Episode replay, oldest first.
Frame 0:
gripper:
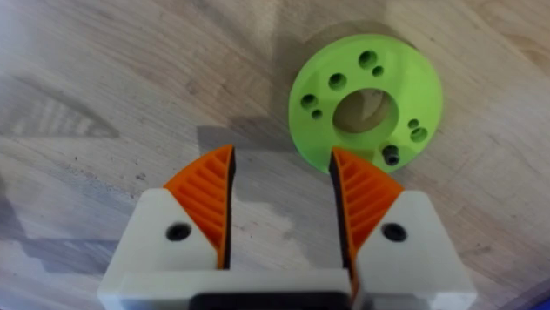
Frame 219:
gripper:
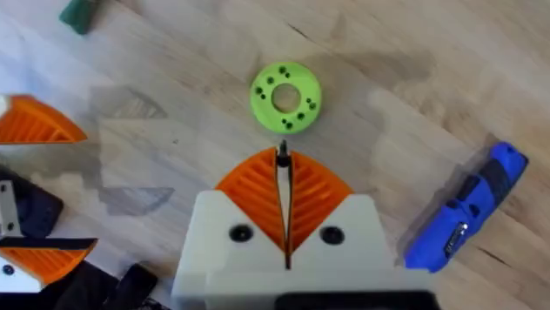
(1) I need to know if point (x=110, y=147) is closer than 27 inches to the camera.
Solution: yep
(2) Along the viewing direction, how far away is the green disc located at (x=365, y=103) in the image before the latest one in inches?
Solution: It's 7.9 inches away.
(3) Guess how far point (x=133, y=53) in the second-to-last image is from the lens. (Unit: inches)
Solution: Close to 7.4 inches.
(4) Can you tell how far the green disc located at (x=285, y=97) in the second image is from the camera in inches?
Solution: That's 16.2 inches.
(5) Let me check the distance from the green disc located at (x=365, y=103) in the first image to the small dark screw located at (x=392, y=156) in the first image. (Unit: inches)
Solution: ~1.5 inches
